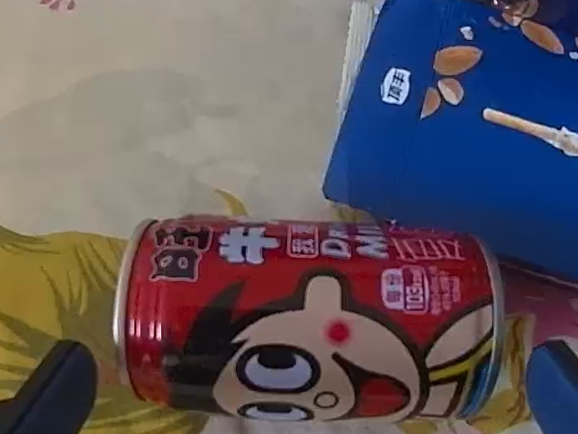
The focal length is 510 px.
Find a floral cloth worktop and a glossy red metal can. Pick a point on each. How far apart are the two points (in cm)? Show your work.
Floral cloth worktop: at (164, 93), depth ≈ 20.4 cm
Glossy red metal can: at (308, 321), depth ≈ 10.3 cm
Offset across the image ≈ 9.2 cm
Depth offset = 20.4 − 10.3 = 10.1 cm
Straight-line distance = √(offset across the image² + depth offset²) = √(9.2² + 10.1²) = 13.7 cm
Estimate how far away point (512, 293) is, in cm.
16.3
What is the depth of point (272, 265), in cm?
10.8
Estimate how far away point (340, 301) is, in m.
0.105
